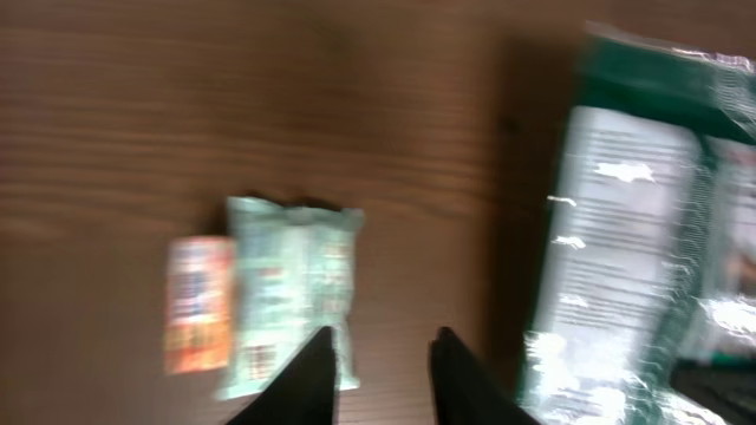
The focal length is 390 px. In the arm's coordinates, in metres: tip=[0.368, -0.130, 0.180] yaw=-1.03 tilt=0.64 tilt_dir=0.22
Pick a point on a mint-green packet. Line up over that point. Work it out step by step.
Mint-green packet: pixel (642, 214)
Where the gripper would land: (321, 299)
Offset right in the image ≈ 0.171 m
Offset up in the image ≈ 0.051 m
Image right, in the arm's axes = (cos(yaw), sin(yaw)) = (cos(-1.03), sin(-1.03)) = (0.515, -0.857)
Image up, in the arm's axes = (-sin(yaw), cos(yaw)) = (0.857, 0.515)
Move = offset right × image right + offset up × image up = 0.171 × (0.515, -0.857) + 0.051 × (0.857, 0.515) = (0.132, -0.120) m
New position = tip + move = (0.368, -0.130) + (0.132, -0.120) = (0.500, -0.250) m
Length of the move = √(0.132² + (-0.120)²) = 0.178 m
Lined up before moving (within 0.02 m)? 0.178 ≥ 0.02, so no
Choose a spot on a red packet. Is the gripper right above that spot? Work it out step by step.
Red packet: pixel (201, 260)
Where the gripper would land: (321, 299)
Offset right in the image ≈ -0.070 m
Offset up in the image ≈ 0.025 m
Image right, in the arm's axes = (cos(yaw), sin(yaw)) = (cos(-1.03), sin(-1.03)) = (0.515, -0.857)
Image up, in the arm's axes = (-sin(yaw), cos(yaw)) = (0.857, 0.515)
Move = offset right × image right + offset up × image up = -0.070 × (0.515, -0.857) + 0.025 × (0.857, 0.515) = (-0.015, 0.073) m
New position = tip + move = (0.368, -0.130) + (-0.015, 0.073) = (0.353, -0.057) m
Length of the move = √((-0.015)² + 0.073²) = 0.075 m
Lined up (within 0.02 m)? 0.075 ≥ 0.02, so no
